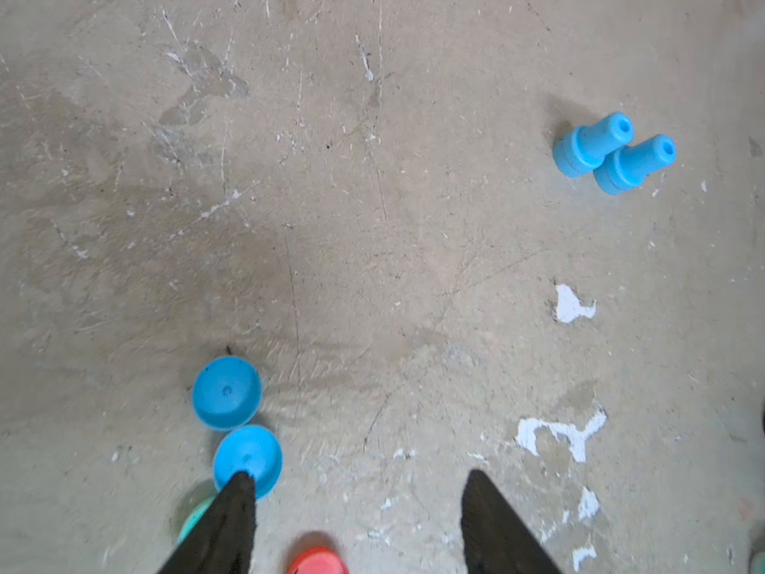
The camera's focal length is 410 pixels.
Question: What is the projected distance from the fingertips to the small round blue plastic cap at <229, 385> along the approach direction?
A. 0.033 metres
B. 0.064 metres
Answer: B.

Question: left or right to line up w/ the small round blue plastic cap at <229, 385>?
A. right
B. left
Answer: B.

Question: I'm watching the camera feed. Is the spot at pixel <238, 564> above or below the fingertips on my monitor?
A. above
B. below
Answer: B.

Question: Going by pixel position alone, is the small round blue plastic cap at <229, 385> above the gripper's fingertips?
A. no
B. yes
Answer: B.

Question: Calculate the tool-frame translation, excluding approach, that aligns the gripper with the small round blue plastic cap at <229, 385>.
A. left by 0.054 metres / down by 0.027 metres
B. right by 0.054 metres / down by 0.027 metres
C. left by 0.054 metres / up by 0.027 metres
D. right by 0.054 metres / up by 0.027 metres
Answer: A.

